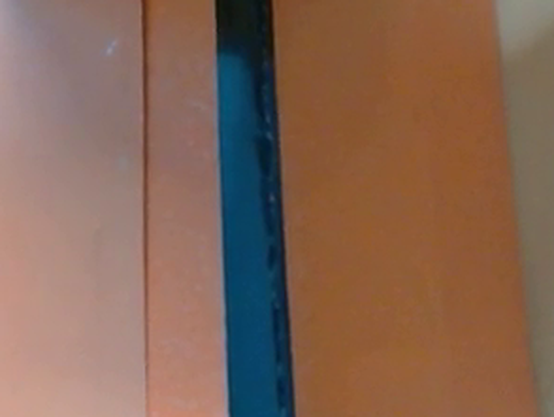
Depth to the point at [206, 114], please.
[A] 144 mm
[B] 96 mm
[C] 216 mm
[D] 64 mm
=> D
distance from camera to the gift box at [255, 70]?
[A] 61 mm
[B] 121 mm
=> A
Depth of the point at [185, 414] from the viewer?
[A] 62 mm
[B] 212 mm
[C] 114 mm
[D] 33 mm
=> A
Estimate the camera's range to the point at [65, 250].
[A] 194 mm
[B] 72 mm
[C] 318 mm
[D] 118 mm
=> B
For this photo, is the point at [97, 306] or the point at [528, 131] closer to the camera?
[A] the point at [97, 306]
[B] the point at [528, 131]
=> A
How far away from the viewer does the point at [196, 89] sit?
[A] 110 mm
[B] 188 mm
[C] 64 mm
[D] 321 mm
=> C
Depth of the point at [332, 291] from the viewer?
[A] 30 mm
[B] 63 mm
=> B
